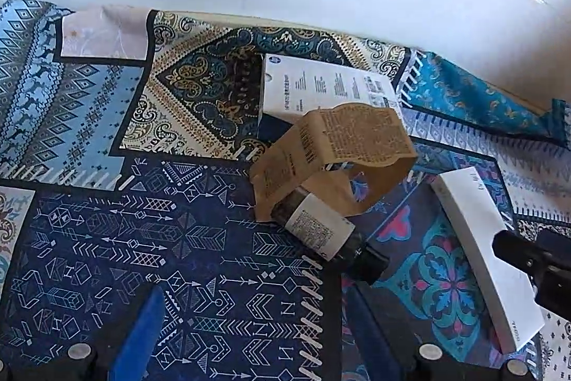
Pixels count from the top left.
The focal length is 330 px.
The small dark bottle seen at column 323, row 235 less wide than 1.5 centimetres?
No.
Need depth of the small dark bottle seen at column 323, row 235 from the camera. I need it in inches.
8 inches.
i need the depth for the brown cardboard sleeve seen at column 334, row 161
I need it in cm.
17 centimetres.
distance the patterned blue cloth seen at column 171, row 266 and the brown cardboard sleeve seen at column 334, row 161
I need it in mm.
116 millimetres.
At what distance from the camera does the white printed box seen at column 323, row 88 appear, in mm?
242 millimetres.
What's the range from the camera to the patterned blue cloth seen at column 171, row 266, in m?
0.20 metres.
